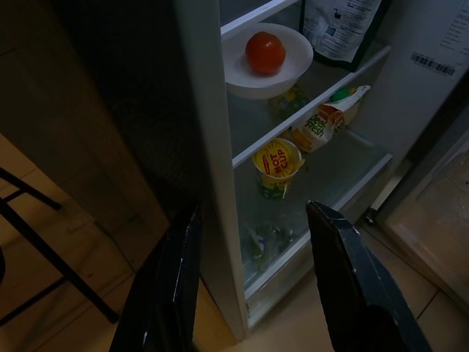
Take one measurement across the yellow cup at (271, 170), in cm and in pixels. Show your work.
Real size ≈ 11.6 cm
Edge pixels: (259, 191), (288, 141)
Size in pixels = √((288 - 259)² + (191 - 141)²) = 58 px
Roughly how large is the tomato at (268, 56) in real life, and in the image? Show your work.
Real size ≈ 6.2 cm
Edge pixels: (250, 38), (279, 67)
Size in pixels = √((279 - 250)² + (67 - 38)²) = 41 px
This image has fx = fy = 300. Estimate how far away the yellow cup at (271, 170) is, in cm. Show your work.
Distance from the camera = focal length · real size / size in pixels = 300 · 11.6 / 58 = 60.0 cm
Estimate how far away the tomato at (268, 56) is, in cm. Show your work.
Distance from the camera = focal length · real size / size in pixels = 300 · 6.2 / 41 = 45.4 cm
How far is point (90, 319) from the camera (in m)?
0.850
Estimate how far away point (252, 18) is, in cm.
24.3
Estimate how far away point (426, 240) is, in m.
0.750
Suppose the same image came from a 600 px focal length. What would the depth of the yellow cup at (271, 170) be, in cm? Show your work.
Distance from the camera = focal length · real size / size in pixels = 600 · 11.6 / 58 = 120.0 cm
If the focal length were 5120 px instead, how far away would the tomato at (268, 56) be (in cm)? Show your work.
Distance from the camera = focal length · real size / size in pixels = 5120 · 6.2 / 41 = 774.2 cm
